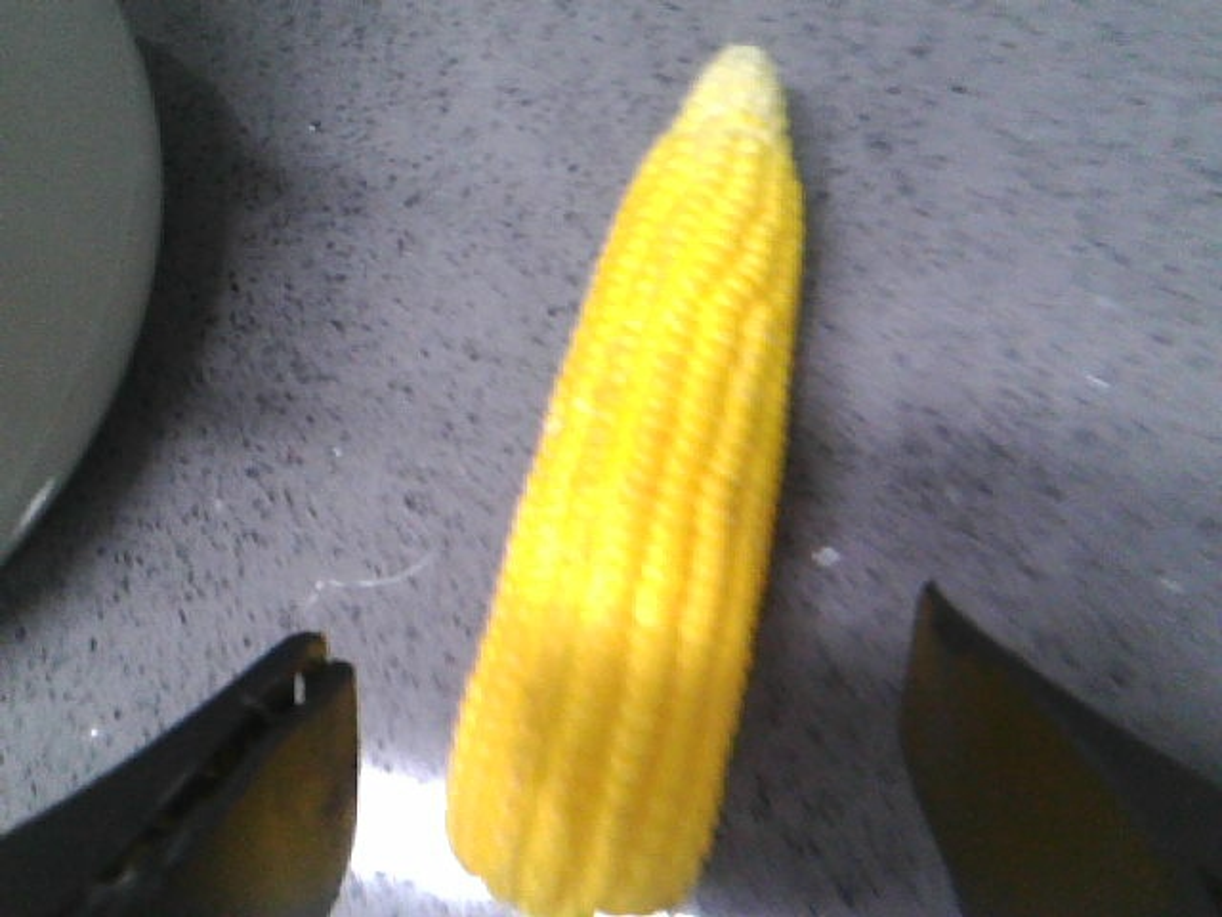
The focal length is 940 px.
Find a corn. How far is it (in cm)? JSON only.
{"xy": [604, 688], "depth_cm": 16.9}
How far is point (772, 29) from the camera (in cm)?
25.0
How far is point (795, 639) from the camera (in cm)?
20.6
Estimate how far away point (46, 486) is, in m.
0.213
